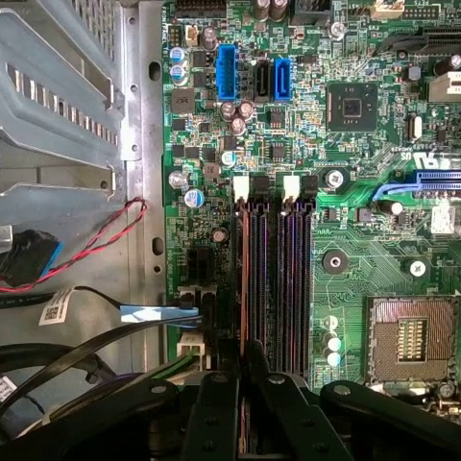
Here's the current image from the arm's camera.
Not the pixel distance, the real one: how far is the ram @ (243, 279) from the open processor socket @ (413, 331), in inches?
3.5

